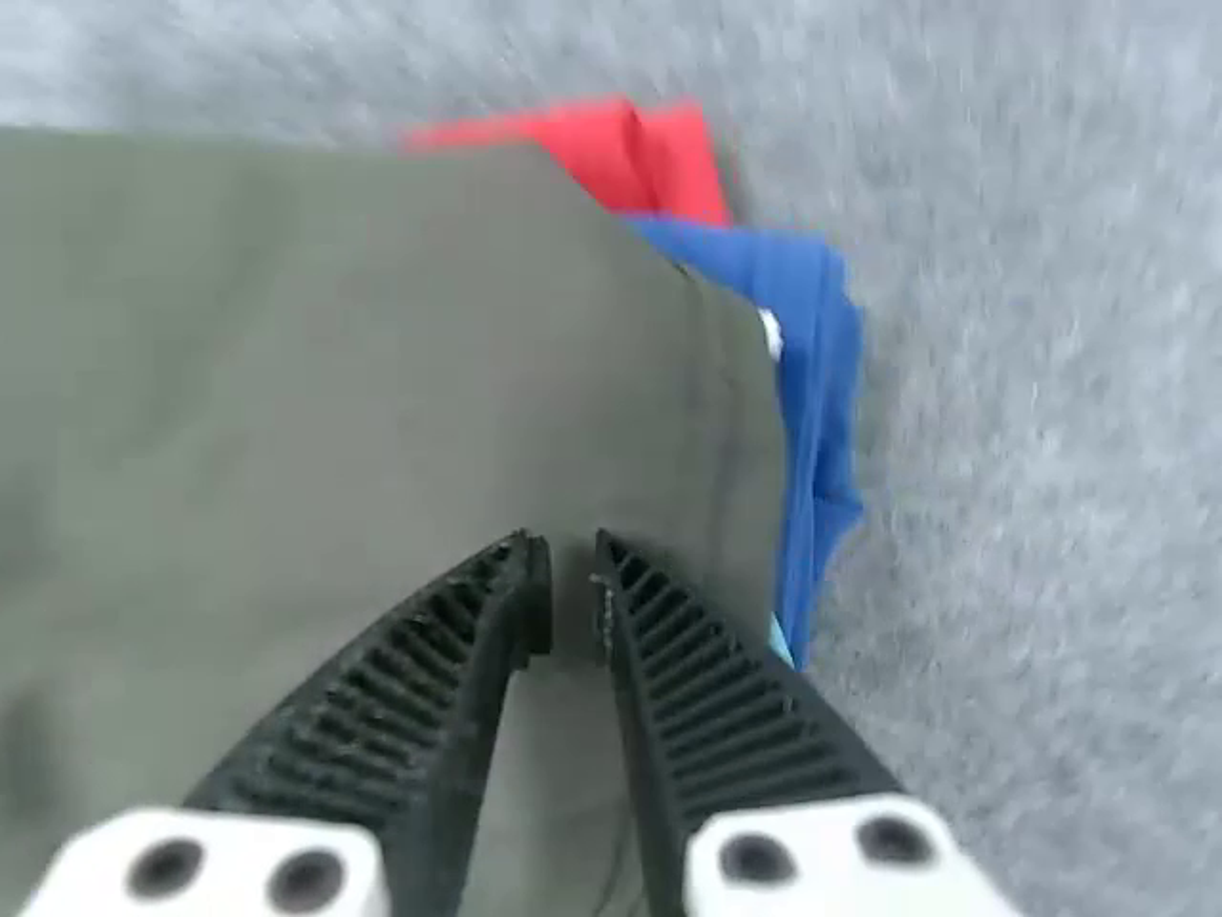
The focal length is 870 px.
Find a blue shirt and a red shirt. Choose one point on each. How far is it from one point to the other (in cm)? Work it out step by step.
Blue shirt: pixel (812, 381), depth ≈ 19.2 cm
Red shirt: pixel (611, 144), depth ≈ 21.0 cm
Offset across the image ≈ 7.3 cm
Depth offset = 21.0 − 19.2 = 1.8 cm
Distance = √(offset across the image² + depth offset²) = √(7.3² + 1.8²) = 7.5 cm
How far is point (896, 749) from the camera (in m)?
0.24
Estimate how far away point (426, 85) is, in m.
0.23
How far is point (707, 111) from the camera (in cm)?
23.2
